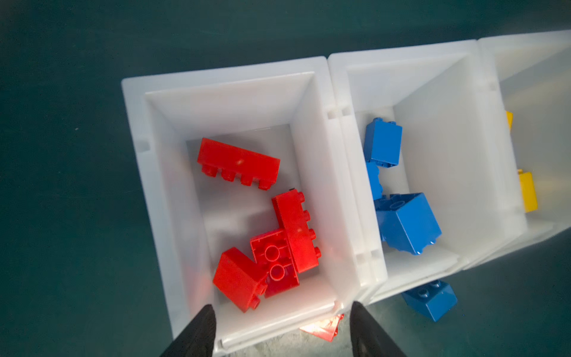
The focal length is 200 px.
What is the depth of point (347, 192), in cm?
12.9
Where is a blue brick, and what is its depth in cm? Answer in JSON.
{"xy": [431, 299], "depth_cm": 19.1}
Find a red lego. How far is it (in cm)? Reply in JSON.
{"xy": [256, 167], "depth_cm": 16.9}
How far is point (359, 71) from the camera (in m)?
0.141
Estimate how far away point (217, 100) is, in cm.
13.8
